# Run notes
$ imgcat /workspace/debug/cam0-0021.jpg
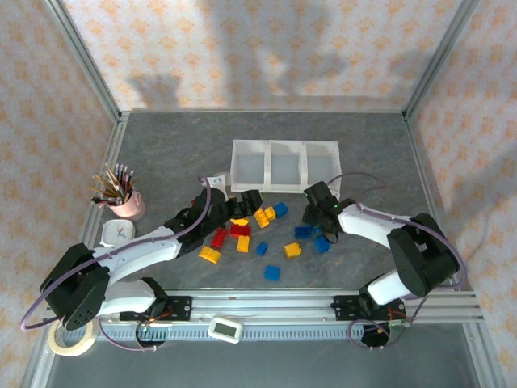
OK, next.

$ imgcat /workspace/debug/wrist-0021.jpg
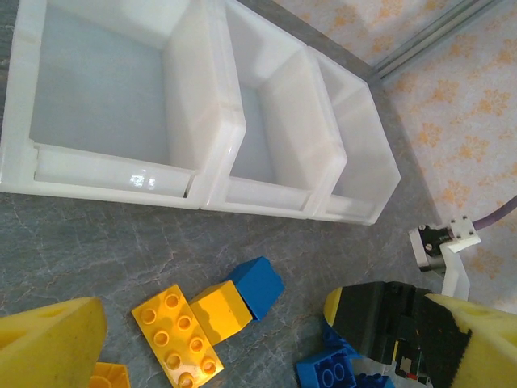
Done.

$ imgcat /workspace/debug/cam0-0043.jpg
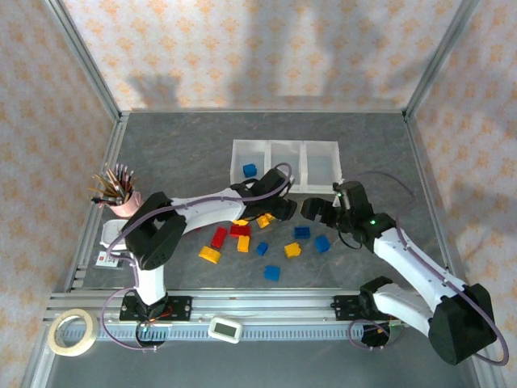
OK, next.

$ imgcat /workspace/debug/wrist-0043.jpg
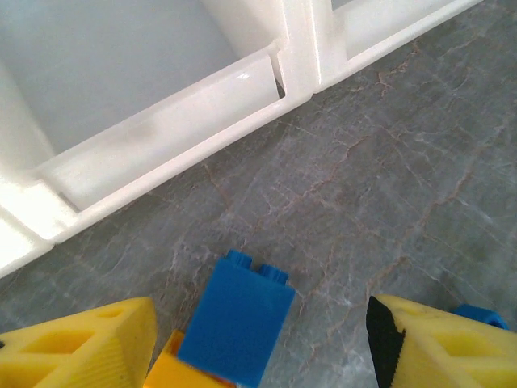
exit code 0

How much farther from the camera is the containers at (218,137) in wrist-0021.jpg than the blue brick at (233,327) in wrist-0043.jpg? 4 inches.
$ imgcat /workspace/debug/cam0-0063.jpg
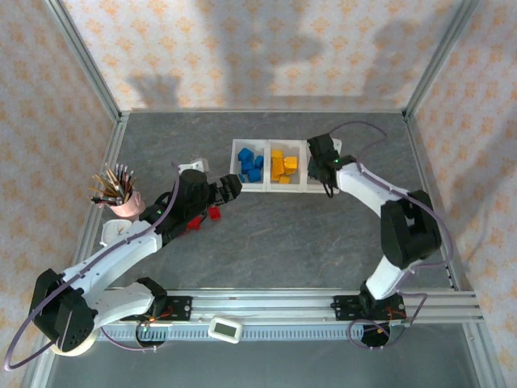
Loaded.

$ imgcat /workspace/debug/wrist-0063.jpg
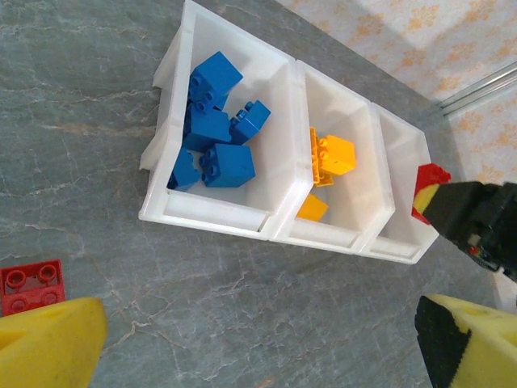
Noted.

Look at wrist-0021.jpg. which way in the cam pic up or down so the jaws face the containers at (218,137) Up.
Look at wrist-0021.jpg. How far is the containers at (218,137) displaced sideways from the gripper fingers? Left 1 inch.
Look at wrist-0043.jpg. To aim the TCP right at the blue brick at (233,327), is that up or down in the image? Down.
